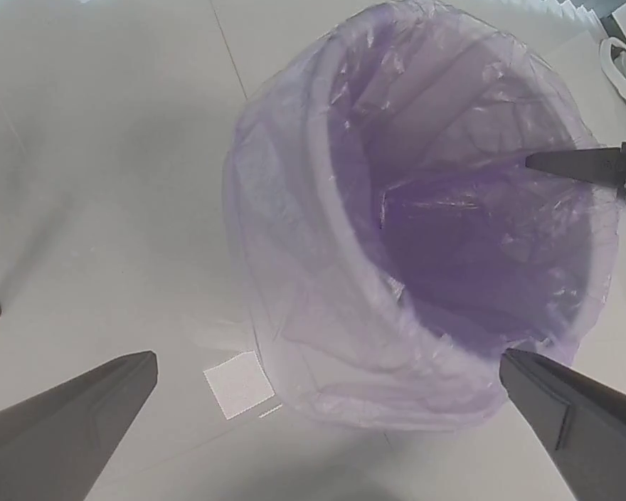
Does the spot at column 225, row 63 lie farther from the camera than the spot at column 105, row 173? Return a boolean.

true

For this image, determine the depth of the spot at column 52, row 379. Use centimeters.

Maybe 39.4 centimeters.

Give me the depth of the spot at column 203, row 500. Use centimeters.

I'd say 44.2 centimeters.

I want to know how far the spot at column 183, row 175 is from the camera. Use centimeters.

Roughly 49.7 centimeters.

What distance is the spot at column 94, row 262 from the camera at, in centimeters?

43.5 centimeters or so.

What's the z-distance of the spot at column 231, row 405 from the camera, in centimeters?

Approximately 48.1 centimeters.

